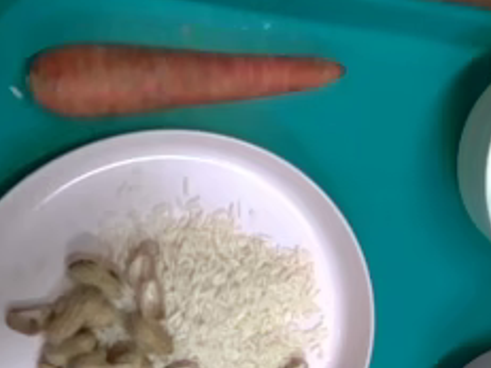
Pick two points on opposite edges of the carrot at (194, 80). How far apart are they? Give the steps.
Actual span ≈ 12.4 cm
Edge pixels: (30, 80), (334, 80)
Span in the image = 334 - 30 = 304 px
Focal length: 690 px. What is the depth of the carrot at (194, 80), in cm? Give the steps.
Distance from the camera = focal length * actual span / span in the image = 690 * 12.4 / 304 = 28.1 cm
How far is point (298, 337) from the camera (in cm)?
32.7
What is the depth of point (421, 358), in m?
0.36
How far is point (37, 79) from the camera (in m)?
0.26
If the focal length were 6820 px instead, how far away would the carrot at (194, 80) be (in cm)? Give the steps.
Distance from the camera = focal length * actual span / span in the image = 6820 * 12.4 / 304 = 278.2 cm
